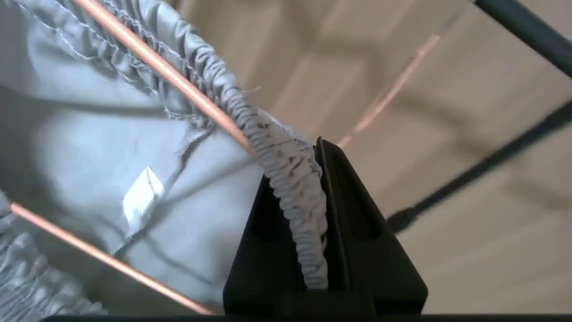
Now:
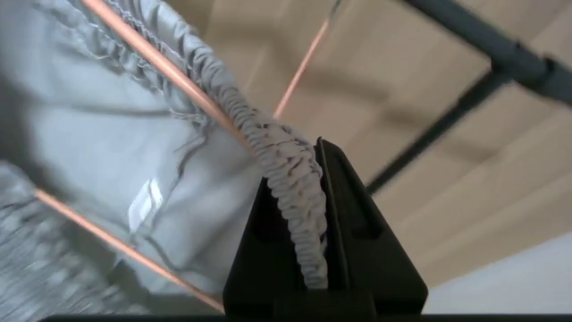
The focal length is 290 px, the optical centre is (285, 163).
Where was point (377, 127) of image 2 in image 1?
[447, 153]
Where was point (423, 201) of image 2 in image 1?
[482, 241]
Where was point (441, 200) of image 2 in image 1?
[502, 244]
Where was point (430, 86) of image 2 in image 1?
[510, 121]
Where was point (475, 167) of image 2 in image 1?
[549, 215]
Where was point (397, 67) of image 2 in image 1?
[479, 97]
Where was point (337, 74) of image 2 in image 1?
[418, 94]
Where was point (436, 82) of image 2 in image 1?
[517, 118]
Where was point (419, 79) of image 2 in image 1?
[500, 112]
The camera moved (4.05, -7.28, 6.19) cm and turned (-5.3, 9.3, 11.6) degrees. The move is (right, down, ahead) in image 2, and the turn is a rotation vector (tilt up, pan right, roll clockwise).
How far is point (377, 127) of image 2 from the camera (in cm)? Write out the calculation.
In image 1: (447, 153)
Lens distortion: small
Corrected for the turn = (447, 153) rotated by (5.3, -9.3, -11.6) degrees = (384, 102)
Parallax in y = 102 - 127 = -25 px
Pixels from centre = 102 - 163 = -61 px
Depth = (focal length * move down - pixels from centre * move ahead) / parallax = (290 * (-7.28) - (-61) * 6.19) / (-25) = (-2111.2 - (-377.59)) / (-25) = -1733.61 / (-25) = 69.3 cm
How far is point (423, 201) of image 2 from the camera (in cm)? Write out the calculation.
In image 1: (482, 241)
Lens distortion: small
Corrected for the turn = (482, 241) rotated by (5.3, -9.3, -11.6) degrees = (425, 175)
Parallax in y = 175 - 201 = -26 px
Pixels from centre = 175 - 163 = 12 px
Depth = (focal length * move down - pixels from centre * move ahead) / parallax = (290 * (-7.28) - 12 * 6.19) / (-26) = (-2111.2 - 74.28) / (-26) = -2185.48 / (-26) = 84.1 cm
